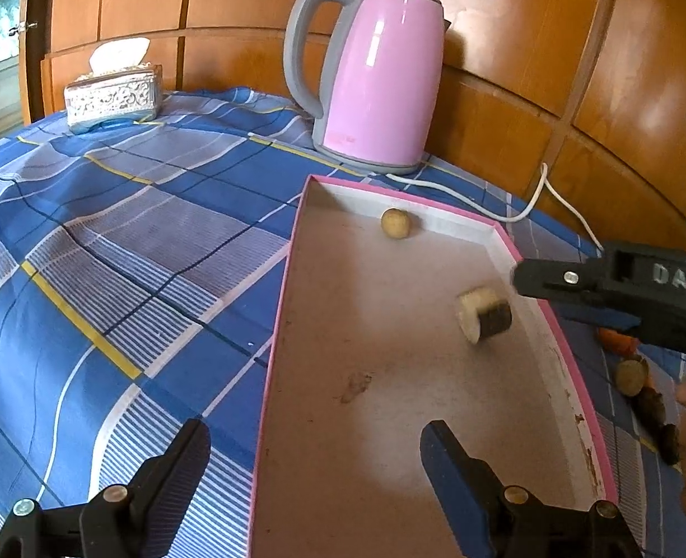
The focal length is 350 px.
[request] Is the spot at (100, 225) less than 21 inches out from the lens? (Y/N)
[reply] Y
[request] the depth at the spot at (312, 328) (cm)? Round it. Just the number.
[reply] 19
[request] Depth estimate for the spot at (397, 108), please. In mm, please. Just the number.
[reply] 361
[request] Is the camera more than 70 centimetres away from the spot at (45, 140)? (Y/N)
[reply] N
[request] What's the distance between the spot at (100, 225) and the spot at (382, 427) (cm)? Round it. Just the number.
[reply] 27
